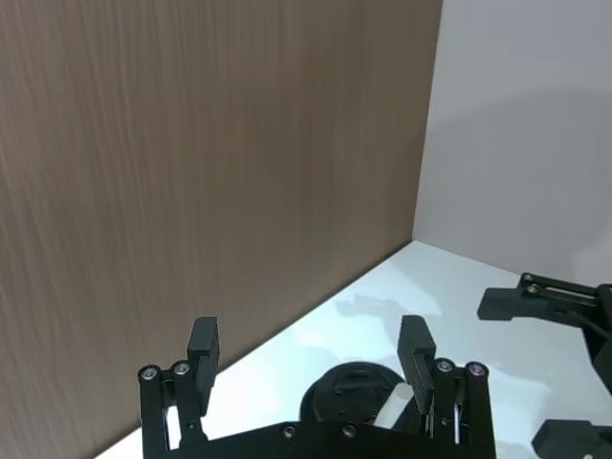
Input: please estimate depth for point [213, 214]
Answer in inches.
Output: It's roughly 15.5 in from the lens.
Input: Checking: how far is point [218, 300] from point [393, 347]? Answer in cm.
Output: approx 20.3 cm
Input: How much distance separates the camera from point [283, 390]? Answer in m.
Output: Looks like 0.426 m.
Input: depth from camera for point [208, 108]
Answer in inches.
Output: It's about 14.1 in away.
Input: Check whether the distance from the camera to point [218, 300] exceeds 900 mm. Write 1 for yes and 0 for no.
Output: 0
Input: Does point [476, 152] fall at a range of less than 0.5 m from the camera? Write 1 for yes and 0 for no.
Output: 0
